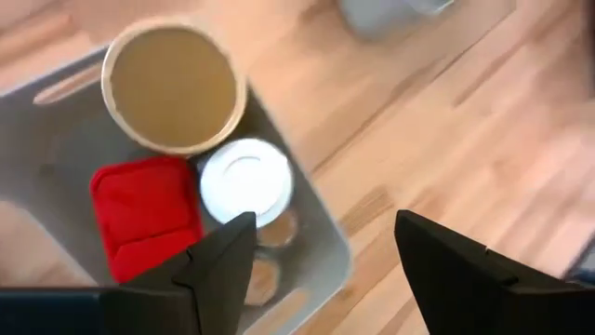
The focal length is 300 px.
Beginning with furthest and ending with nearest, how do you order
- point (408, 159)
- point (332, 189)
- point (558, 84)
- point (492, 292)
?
point (558, 84) > point (408, 159) > point (332, 189) > point (492, 292)

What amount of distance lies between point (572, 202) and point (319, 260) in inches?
17.14

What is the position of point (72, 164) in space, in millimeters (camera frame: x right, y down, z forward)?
(-161, -4, 212)

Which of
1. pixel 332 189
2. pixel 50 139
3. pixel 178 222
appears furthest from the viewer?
pixel 332 189

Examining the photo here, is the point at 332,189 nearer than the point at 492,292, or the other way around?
the point at 492,292

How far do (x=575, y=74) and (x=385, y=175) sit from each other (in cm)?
34.4

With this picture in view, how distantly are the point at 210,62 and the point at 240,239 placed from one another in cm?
9.1

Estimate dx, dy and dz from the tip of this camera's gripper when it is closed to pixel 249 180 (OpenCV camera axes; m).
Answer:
(-0.035, -0.014, 0.038)

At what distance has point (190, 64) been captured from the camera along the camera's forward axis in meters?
0.134

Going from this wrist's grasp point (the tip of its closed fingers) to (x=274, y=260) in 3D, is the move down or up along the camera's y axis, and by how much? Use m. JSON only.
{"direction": "down", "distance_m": 0.046}

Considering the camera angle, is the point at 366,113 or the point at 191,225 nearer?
the point at 191,225

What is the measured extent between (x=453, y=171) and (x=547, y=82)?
0.656 ft

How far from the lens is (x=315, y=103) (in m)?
0.277

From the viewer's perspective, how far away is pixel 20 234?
0.204 m

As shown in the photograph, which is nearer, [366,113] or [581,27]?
[366,113]

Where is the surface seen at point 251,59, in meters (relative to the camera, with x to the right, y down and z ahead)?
(-0.041, -0.094, 0.253)

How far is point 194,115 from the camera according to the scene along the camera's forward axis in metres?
0.139

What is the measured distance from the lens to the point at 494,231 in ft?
1.233

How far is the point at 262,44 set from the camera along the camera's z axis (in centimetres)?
25.6

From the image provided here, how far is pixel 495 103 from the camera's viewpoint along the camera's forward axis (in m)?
0.363

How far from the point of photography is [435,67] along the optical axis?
12.82 inches

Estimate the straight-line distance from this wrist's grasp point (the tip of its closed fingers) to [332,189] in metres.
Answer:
0.181

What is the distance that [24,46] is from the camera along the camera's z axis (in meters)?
0.199

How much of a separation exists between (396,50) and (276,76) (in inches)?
5.23

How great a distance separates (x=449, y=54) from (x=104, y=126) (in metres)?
0.343

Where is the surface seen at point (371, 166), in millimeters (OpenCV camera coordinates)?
(72, -4, 303)

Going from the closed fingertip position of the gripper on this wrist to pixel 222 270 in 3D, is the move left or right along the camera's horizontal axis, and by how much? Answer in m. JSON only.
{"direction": "left", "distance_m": 0.029}
